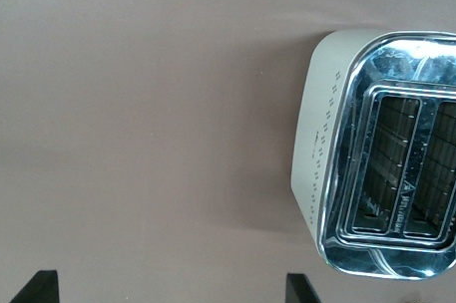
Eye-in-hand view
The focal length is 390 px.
Query: The toaster at (x=407, y=169) within 65cm of the fingers' ends?
Result: yep
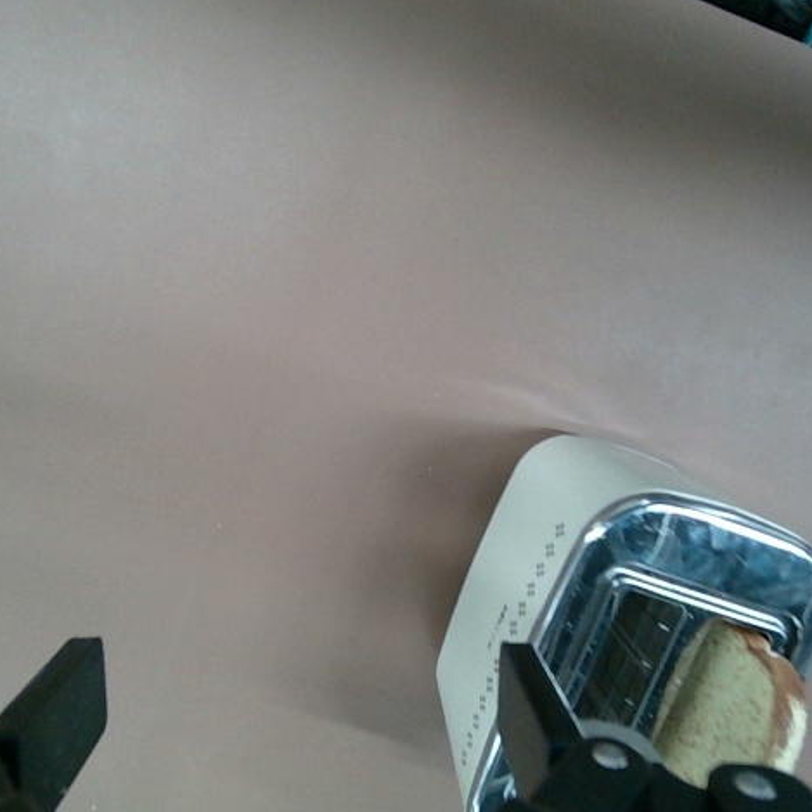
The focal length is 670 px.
Query: The bread at (x=734, y=705) within 50cm of the fingers' ends?
Result: yep
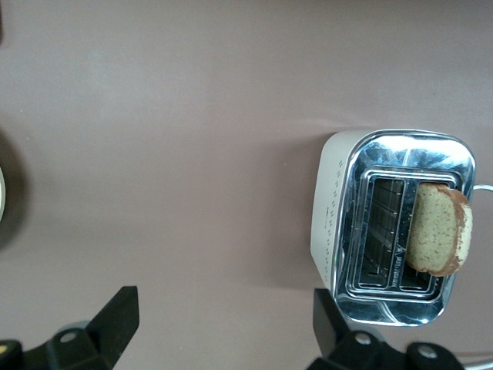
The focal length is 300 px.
Query: The toaster at (x=389, y=223) within 40cm of the fingers' ends?
Result: yep
